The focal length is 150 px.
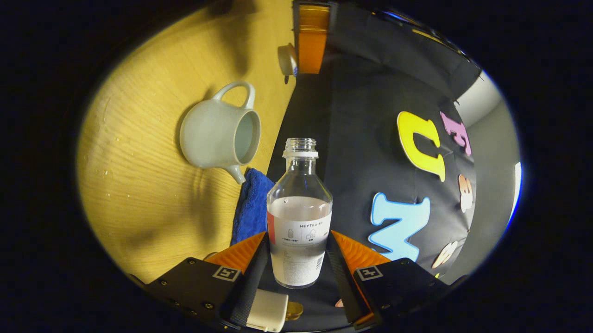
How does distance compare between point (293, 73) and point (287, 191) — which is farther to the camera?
point (293, 73)

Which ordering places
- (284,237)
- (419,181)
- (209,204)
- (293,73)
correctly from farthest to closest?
(419,181)
(209,204)
(293,73)
(284,237)

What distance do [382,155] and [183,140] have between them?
50.5 cm

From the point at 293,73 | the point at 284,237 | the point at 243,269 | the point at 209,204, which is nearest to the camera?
the point at 243,269

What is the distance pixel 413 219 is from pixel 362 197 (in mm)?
236

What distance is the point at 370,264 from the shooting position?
0.071 metres

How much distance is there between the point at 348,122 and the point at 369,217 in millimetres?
359

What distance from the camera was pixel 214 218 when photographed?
0.188 metres

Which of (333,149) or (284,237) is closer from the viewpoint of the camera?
(284,237)

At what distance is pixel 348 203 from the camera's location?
0.395 m

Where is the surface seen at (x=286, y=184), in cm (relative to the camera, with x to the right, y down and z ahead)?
(-0.8, 1.2, 11.4)

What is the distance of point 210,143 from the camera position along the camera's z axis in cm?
11.1

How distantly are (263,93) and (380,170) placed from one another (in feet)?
1.371

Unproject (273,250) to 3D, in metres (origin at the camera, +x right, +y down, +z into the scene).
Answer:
(-0.022, 0.085, 0.116)

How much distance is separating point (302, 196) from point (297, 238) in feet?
0.124

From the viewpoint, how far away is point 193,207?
144 mm

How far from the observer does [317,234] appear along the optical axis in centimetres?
10.4

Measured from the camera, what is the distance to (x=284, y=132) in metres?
0.486

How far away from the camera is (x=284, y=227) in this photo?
0.102 metres

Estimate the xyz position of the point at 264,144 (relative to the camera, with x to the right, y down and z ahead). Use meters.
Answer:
(-0.086, -0.076, 0.375)

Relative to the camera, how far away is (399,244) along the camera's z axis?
344 mm

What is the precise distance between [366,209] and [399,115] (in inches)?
17.49
